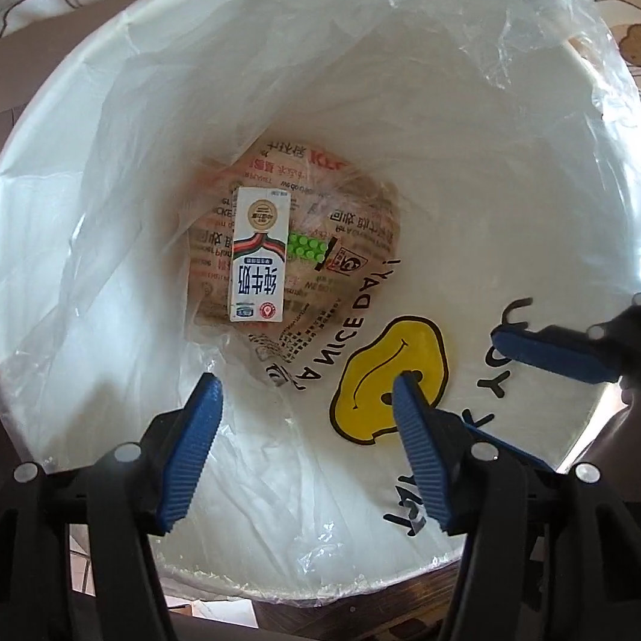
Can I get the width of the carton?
Roughly 4.8 cm.

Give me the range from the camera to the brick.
35.5 cm.

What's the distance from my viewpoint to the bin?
Its depth is about 6.0 cm.

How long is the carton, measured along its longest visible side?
11.9 cm end to end.

